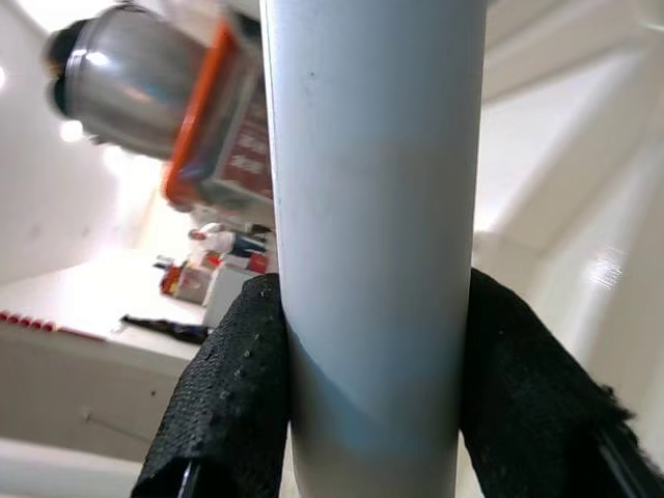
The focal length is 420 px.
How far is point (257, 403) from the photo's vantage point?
59mm

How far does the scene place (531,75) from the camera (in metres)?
0.267

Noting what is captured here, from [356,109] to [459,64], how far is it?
0.056 feet

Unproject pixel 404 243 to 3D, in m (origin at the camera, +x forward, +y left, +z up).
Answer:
(0.064, -0.010, 0.001)

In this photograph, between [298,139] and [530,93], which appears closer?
[298,139]

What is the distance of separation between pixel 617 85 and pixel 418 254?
0.207m

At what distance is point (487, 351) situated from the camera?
0.225 feet

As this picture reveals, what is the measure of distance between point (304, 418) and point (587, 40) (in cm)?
24.5

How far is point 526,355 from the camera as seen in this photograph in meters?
0.062

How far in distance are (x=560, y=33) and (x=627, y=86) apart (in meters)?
0.057

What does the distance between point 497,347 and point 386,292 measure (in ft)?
0.065

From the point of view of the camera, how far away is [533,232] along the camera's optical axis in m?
0.233

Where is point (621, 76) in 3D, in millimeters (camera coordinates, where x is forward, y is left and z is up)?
(206, -140, 84)

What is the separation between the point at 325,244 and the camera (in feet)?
0.217

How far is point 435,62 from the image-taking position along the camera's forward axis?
0.061 meters

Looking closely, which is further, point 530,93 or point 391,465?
point 530,93

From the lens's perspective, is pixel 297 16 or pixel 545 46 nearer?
pixel 297 16

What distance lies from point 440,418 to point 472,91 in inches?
2.15

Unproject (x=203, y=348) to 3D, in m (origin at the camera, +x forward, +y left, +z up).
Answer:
(0.067, 0.021, -0.016)

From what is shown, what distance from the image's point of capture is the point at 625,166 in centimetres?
20.6

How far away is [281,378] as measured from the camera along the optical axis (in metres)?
0.069
